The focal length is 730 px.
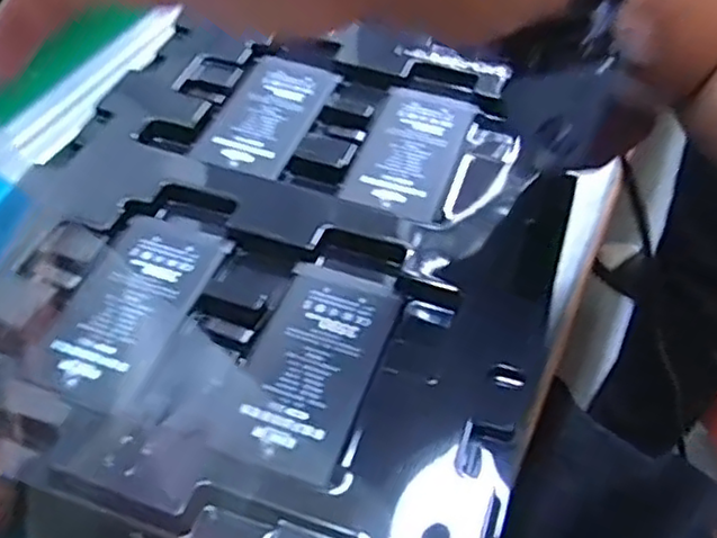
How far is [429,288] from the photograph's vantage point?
11.02 inches

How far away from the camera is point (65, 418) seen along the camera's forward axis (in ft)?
0.77

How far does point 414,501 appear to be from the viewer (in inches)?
8.51

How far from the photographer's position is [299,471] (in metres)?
0.23

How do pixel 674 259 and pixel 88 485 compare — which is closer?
pixel 88 485

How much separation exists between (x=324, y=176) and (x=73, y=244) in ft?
0.36

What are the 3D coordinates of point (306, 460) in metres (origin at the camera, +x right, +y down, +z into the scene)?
(-0.016, 0.061, 0.230)

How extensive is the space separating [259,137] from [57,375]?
0.14m

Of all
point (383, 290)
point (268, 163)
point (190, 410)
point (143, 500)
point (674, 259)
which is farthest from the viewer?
point (674, 259)

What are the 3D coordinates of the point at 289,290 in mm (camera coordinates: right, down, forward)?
(-26, 8, 279)

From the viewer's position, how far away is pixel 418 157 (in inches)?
13.14

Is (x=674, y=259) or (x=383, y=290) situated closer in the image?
(x=383, y=290)

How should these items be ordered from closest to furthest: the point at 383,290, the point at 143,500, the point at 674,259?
the point at 143,500
the point at 383,290
the point at 674,259

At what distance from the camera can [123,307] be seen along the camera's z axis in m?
0.27

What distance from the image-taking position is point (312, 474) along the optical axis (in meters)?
0.23

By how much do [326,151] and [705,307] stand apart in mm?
658

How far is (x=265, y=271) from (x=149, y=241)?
0.05 m

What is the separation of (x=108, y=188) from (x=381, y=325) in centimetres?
13.0

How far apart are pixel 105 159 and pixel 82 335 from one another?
9.1 cm

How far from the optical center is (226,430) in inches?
9.30

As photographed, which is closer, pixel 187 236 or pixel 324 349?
pixel 324 349

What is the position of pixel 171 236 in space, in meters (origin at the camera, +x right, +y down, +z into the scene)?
(-0.076, -0.013, 0.295)

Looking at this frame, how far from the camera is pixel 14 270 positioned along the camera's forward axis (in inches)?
10.82
